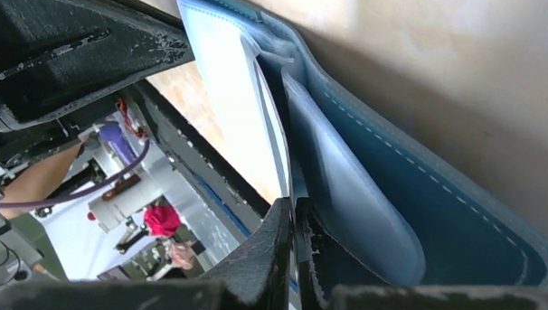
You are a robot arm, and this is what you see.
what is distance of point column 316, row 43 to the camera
10.8 cm
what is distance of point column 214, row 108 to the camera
20.8 cm
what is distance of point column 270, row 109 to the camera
14.2 cm
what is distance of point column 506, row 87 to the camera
6.6 cm
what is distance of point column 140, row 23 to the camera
16.4 cm
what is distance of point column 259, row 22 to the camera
12.3 cm
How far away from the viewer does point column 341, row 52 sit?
10.0 cm
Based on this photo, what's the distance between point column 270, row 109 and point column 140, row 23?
6.9 cm
